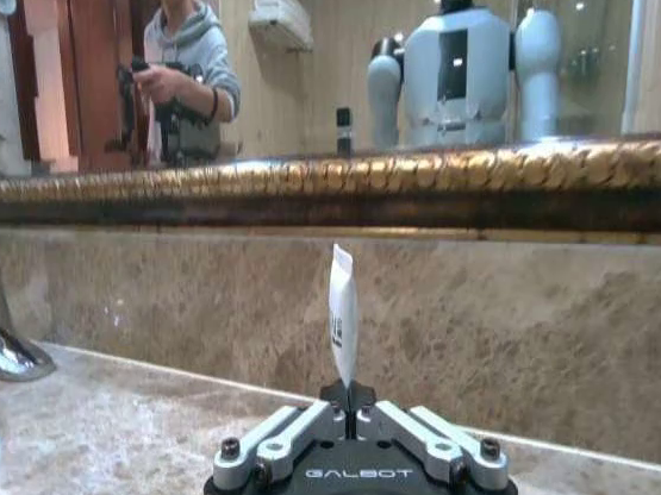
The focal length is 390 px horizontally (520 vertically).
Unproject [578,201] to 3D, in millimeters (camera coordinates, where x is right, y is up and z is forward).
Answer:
(178, 25, 282)

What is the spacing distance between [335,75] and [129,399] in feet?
8.94

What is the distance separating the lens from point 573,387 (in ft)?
0.97

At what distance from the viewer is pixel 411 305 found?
0.34 m

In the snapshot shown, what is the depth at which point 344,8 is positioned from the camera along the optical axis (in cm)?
285.0

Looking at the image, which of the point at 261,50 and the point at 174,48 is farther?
the point at 261,50

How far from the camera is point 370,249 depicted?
1.149 ft

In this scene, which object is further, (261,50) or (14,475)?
(261,50)

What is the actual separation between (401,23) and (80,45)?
1.99 meters

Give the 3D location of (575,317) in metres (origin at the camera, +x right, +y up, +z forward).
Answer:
(0.185, -0.040, 0.292)

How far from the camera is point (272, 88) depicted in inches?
101.03

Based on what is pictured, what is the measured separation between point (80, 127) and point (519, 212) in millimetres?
2572

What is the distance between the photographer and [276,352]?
1.299 feet

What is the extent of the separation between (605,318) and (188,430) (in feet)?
1.14

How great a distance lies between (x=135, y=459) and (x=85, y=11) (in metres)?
2.52

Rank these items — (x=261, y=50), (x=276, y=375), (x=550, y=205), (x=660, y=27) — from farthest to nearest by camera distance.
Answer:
(x=261, y=50) → (x=660, y=27) → (x=276, y=375) → (x=550, y=205)

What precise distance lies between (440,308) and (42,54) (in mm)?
2614

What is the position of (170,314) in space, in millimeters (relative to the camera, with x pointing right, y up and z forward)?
(-187, -59, 447)

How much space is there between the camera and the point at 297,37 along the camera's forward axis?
2.47 m

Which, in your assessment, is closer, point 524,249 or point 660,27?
point 524,249

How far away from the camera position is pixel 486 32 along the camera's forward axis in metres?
1.03

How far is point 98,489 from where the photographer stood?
27.7 centimetres

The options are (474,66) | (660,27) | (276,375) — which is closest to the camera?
(276,375)
